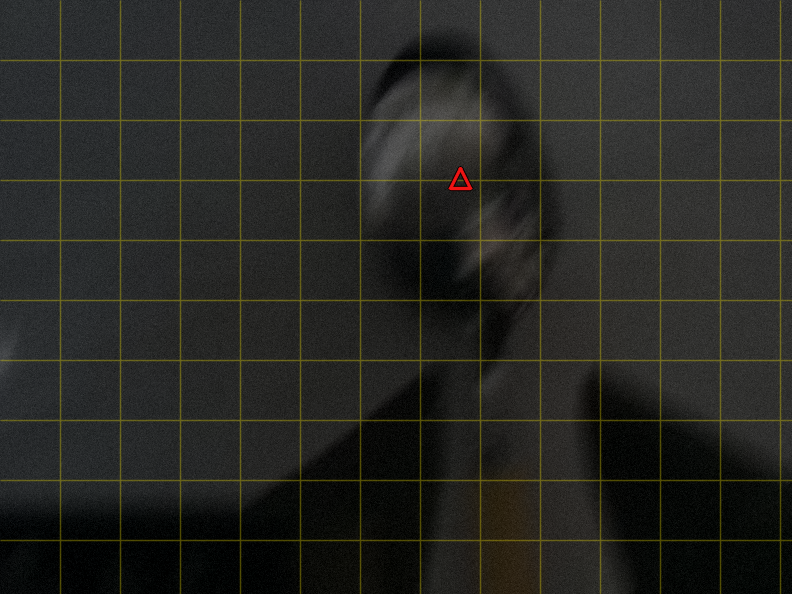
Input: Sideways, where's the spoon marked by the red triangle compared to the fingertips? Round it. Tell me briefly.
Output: Probably 1 centimetre left.
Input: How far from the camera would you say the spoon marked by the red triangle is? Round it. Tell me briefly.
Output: 9 centimetres or so.
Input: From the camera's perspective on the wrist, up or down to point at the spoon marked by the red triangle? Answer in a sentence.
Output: The answer is up.
